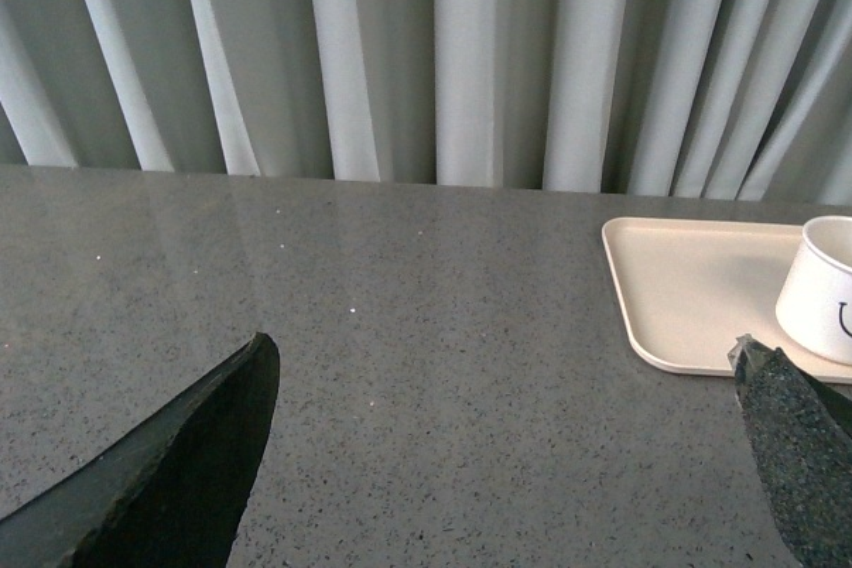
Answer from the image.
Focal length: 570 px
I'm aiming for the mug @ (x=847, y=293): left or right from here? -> Right for the mug @ (x=847, y=293).
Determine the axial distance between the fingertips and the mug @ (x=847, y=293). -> Roughly 9.4 in.
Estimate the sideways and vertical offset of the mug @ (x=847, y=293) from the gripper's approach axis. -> Go 10.5 in right and 6.2 in down.
